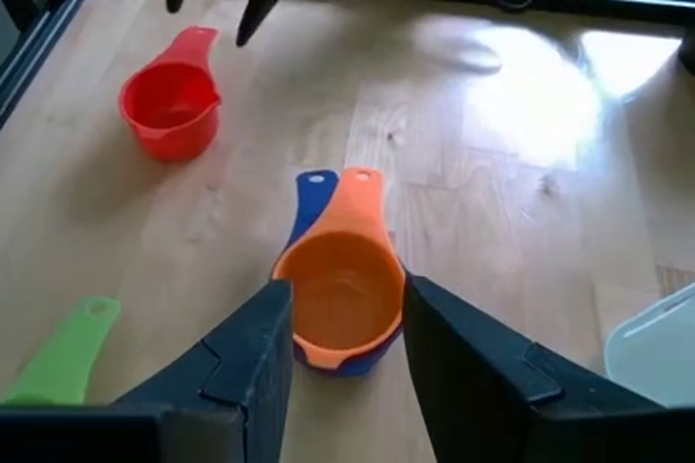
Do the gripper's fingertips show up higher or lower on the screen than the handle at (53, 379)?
higher
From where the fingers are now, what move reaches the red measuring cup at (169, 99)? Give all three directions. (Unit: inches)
4.9 inches left, 0.1 inches up and 13.6 inches forward
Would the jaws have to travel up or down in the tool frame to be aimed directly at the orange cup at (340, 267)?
down
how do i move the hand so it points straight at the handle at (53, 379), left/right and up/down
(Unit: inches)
6.2 inches left and 5.3 inches down
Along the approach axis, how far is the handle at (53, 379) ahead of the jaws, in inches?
about 6.0 inches
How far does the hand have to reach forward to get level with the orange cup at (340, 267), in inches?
about 7.4 inches
